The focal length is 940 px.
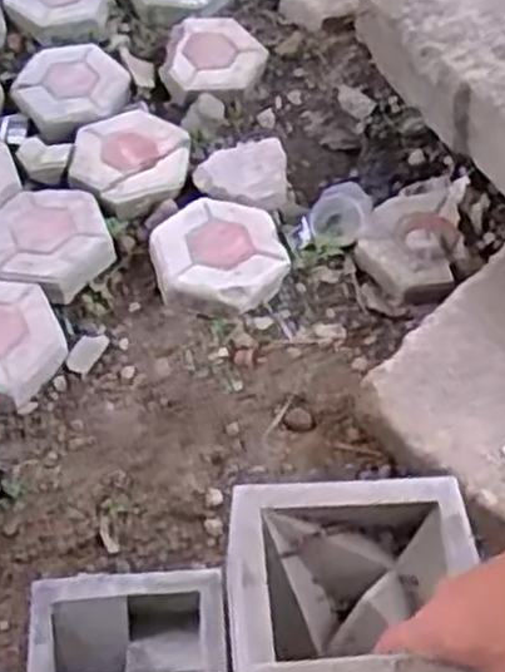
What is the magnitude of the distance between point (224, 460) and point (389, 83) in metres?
0.803

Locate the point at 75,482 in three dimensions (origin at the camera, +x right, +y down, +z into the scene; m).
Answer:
(-0.237, 0.194, 1.259)

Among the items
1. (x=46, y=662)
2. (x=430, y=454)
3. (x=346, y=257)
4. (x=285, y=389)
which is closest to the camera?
(x=46, y=662)

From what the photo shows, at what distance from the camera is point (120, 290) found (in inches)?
56.85

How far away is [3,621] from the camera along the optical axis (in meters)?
1.157

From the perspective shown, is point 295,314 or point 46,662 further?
point 295,314

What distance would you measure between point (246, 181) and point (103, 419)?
46.6 centimetres

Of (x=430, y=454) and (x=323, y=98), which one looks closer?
(x=430, y=454)

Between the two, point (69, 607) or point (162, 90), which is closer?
point (69, 607)

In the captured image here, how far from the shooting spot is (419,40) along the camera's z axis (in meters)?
1.545

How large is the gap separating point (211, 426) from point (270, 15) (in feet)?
3.063

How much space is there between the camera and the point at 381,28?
5.499ft

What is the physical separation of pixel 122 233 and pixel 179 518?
485 mm

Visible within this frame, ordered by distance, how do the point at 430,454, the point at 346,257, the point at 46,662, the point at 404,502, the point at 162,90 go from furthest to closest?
1. the point at 162,90
2. the point at 346,257
3. the point at 430,454
4. the point at 46,662
5. the point at 404,502

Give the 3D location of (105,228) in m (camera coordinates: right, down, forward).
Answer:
(-0.231, -0.168, 1.454)

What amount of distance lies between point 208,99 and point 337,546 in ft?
3.295

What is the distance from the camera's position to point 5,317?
1.328 meters

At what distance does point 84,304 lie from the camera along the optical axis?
1425mm

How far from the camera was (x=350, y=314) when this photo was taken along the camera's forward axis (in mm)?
1457

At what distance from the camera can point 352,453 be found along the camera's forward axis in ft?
4.235

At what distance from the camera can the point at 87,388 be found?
1.341 metres

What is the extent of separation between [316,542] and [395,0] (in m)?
1.130

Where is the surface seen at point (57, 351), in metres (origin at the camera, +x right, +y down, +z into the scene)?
(-0.283, 0.023, 1.345)
